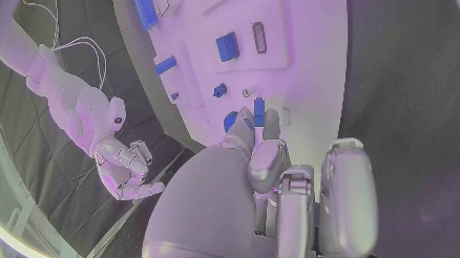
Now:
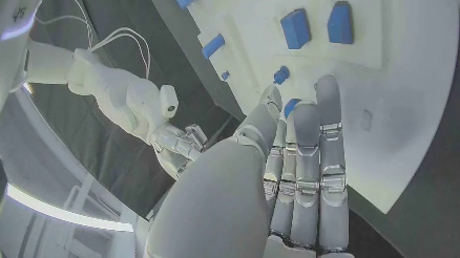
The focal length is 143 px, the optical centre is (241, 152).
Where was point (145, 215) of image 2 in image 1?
[86, 255]
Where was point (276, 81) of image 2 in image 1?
[215, 95]
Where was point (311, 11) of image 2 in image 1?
[238, 32]
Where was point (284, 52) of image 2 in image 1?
[221, 70]
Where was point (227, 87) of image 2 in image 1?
[176, 111]
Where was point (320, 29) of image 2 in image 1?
[244, 46]
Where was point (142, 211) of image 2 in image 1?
[82, 250]
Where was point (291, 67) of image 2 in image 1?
[227, 82]
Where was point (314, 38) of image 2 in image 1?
[241, 54]
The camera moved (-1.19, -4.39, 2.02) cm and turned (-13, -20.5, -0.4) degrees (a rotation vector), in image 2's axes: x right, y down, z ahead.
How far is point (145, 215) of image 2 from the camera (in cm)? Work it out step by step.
Same point in image 1: (86, 255)
Lens distortion: too large to triangulate
Depth ≈ 119.2 cm
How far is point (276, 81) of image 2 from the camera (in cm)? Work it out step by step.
Same point in image 1: (215, 95)
Lens distortion: too large to triangulate
Depth ≈ 16.1 cm
